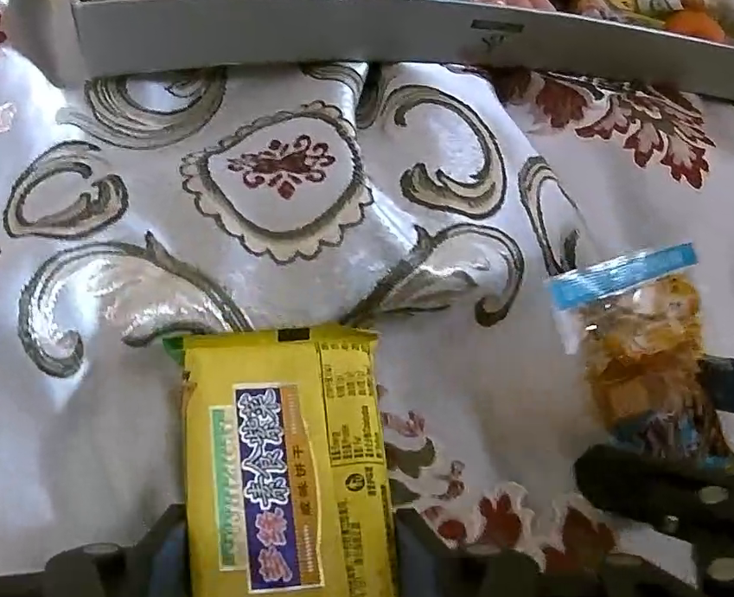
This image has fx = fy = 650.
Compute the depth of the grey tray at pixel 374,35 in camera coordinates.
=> 25 centimeters, roughly.
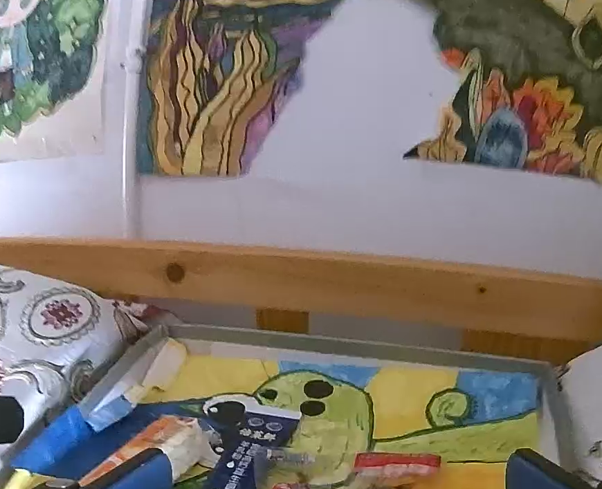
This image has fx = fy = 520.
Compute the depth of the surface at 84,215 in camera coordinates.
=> 59 centimeters, roughly.
